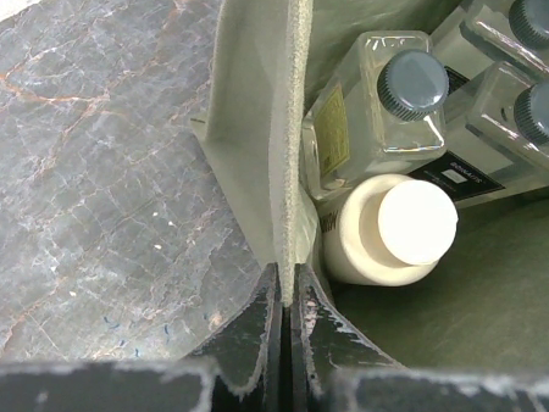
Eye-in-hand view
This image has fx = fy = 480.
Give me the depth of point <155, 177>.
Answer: around 39.4 centimetres
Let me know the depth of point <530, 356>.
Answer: around 20.3 centimetres
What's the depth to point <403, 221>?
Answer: around 25.4 centimetres
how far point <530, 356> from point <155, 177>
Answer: around 29.7 centimetres
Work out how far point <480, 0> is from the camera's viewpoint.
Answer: around 27.8 centimetres
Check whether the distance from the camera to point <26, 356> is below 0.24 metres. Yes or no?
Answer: no
